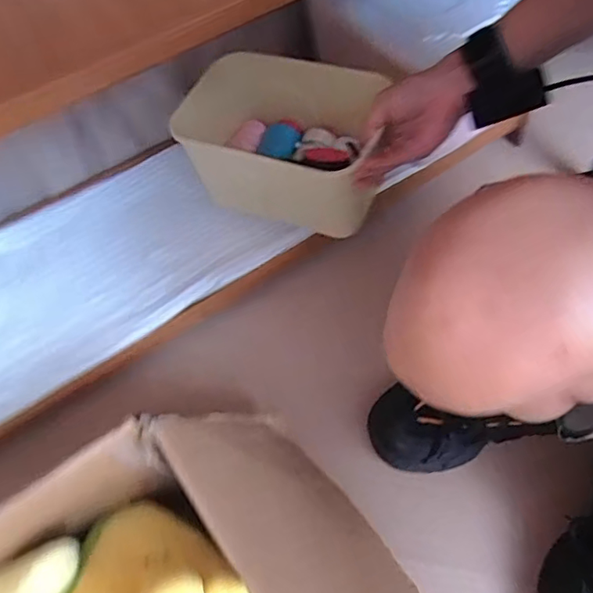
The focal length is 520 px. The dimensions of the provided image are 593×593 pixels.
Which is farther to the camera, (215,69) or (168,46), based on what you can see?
(215,69)

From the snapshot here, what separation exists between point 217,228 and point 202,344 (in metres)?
0.170

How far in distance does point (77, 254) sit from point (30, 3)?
0.368 metres

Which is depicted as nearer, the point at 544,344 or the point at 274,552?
the point at 544,344

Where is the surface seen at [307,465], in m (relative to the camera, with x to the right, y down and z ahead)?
(0.011, 0.175, 0.543)

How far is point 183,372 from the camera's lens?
2.334 ft

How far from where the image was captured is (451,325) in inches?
8.54

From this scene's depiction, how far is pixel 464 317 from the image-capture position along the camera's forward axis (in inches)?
8.38

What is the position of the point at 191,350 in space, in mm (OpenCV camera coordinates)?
(-143, 74, 713)

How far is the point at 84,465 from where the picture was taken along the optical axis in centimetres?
40.4

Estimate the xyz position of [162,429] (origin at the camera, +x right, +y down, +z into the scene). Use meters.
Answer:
(-0.107, 0.105, 0.416)

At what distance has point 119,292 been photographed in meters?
0.714

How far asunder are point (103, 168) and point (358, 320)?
47.4 centimetres

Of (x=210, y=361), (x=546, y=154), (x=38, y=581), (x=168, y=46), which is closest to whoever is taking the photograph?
(x=38, y=581)

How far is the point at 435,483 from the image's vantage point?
0.622 metres

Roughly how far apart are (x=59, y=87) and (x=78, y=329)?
1.194ft

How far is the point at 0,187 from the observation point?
30.29 inches

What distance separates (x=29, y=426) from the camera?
649 millimetres

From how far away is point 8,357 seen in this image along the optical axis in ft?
2.201

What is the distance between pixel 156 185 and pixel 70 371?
0.319 metres

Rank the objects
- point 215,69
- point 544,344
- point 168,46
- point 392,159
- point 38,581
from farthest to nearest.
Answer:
1. point 215,69
2. point 392,159
3. point 168,46
4. point 38,581
5. point 544,344

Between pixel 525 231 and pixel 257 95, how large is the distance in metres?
0.523

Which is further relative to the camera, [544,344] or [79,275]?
[79,275]
